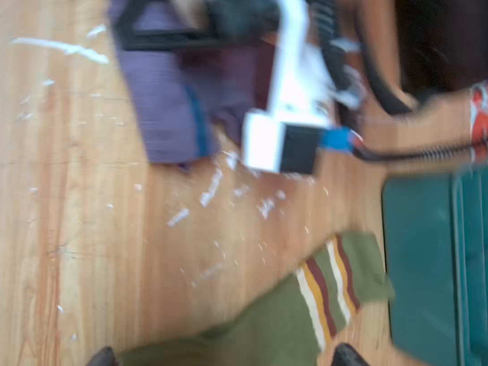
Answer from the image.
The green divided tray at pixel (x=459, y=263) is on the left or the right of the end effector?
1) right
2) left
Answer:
1
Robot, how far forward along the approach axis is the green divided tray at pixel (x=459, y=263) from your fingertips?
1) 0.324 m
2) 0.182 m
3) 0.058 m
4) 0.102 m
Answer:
2
